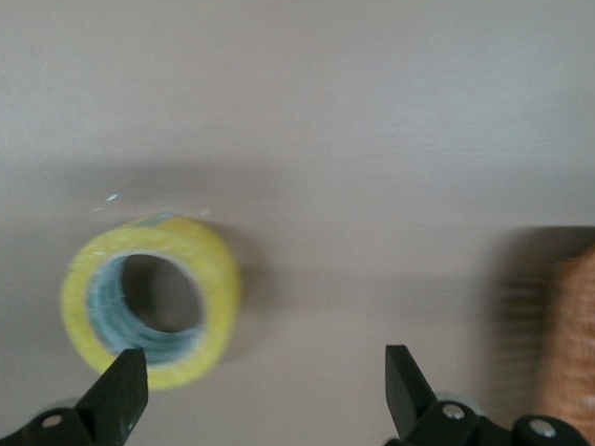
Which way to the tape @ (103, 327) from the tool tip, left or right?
left

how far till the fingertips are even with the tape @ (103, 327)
108 millimeters

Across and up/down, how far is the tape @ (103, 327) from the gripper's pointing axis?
left: 117 millimeters; down: 35 millimeters

